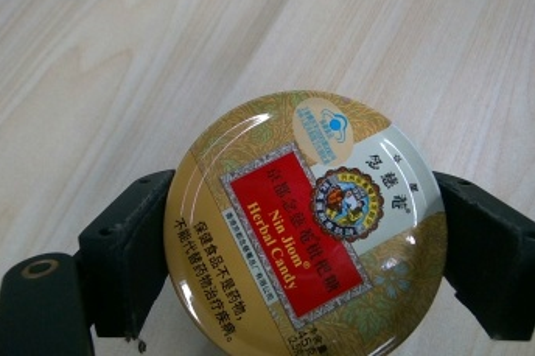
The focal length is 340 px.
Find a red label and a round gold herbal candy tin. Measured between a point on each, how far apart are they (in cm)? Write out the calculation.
Red label: at (316, 272), depth ~ 7.3 cm
Round gold herbal candy tin: at (304, 227), depth ~ 7.5 cm
Offset in the image plane ~ 1.0 cm
Depth offset = 7.5 - 7.3 = 0.2 cm
Total distance = sqrt(offset in the image plane**2 + depth offset**2) = sqrt(1.0**2 + 0.2**2) = 1.0 cm
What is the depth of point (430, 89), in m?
0.145
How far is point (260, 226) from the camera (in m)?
0.075
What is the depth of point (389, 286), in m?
0.073
